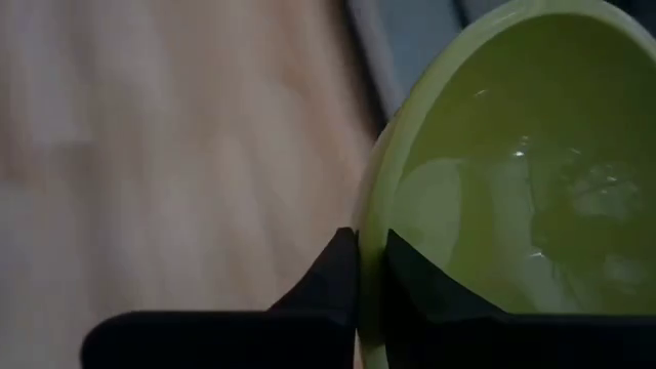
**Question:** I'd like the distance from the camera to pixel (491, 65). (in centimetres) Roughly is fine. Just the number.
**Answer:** 14

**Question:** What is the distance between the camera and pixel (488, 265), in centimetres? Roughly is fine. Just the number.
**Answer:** 16

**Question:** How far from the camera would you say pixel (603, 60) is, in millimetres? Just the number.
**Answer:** 142

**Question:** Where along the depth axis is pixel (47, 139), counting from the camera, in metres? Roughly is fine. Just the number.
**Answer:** 0.26

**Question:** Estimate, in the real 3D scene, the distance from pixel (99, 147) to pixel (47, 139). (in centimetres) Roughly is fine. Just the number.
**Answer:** 4

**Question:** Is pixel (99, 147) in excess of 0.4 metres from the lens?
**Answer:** No.

